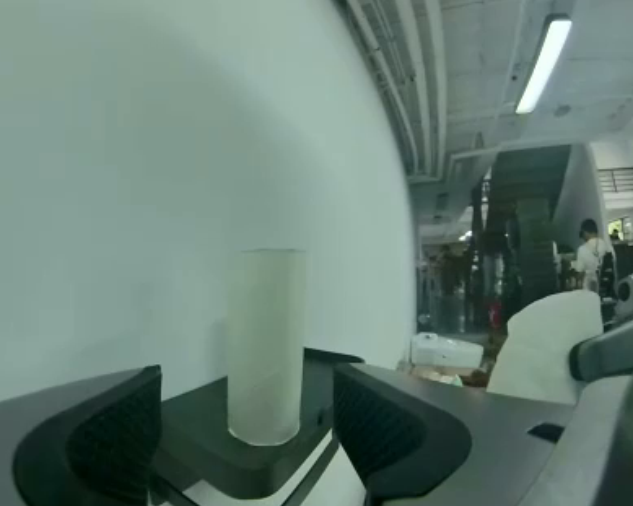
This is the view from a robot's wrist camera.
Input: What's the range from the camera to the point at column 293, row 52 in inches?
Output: Depth: 15.0in.
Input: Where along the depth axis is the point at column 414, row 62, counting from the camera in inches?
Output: Approximately 62.9in.
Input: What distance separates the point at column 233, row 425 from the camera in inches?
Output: About 3.9in from the camera.
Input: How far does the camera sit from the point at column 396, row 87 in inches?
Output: The point at column 396, row 87 sits about 72.8in away.
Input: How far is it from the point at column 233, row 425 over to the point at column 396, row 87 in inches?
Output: I get 93.8in.
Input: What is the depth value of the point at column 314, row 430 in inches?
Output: The depth is 4.6in.
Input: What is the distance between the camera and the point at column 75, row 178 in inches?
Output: Roughly 3.6in.
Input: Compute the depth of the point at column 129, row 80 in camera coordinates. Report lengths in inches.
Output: About 4.6in from the camera.
